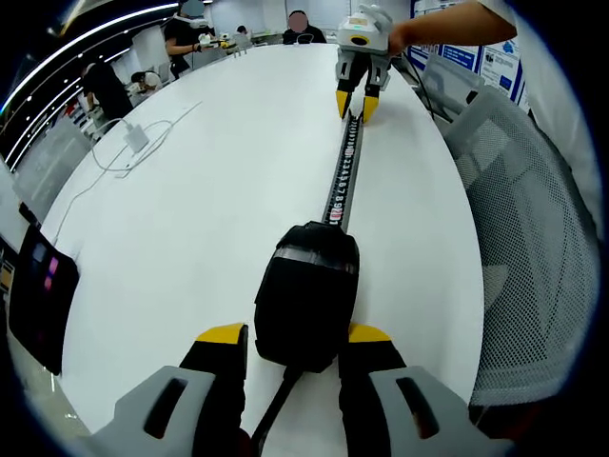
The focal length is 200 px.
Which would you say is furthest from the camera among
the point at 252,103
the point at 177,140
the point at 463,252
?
the point at 252,103

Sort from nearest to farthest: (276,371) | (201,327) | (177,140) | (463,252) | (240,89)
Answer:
(276,371), (201,327), (463,252), (177,140), (240,89)

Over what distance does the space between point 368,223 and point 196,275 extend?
0.595 feet

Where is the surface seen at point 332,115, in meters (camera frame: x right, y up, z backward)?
(0.061, 0.208, -0.317)

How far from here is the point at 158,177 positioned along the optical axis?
10.44 inches

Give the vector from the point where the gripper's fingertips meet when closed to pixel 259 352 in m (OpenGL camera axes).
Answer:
(-0.023, 0.000, 0.032)

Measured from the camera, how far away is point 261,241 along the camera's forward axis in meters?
0.194

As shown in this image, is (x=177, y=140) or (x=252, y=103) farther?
(x=252, y=103)

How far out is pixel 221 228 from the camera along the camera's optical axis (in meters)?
0.204

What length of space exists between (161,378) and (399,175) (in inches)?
11.37

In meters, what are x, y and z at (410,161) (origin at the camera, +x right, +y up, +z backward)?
(0.161, 0.100, -0.246)

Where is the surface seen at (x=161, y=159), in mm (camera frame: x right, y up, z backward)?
(-255, 133, -293)

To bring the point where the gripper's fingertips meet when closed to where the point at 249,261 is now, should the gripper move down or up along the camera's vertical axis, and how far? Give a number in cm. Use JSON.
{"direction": "up", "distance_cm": 3.0}

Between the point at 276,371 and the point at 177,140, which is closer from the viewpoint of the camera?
the point at 276,371

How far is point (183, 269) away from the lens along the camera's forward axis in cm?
18.1

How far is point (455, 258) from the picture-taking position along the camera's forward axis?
0.559ft

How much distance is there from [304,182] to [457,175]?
0.239 metres

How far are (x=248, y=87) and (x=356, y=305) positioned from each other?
582 millimetres

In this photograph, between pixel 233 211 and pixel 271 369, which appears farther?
pixel 233 211

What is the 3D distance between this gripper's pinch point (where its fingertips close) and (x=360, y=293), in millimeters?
67

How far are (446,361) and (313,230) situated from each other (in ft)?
0.596

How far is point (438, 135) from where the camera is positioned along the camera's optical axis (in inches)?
11.18

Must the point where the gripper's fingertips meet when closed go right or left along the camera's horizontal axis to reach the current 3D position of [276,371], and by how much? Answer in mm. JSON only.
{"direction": "left", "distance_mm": 21}

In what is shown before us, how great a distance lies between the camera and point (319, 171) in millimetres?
240

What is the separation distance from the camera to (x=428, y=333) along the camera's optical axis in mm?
136

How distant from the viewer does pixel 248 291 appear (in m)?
0.169

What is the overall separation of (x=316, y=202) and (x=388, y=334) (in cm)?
15.0
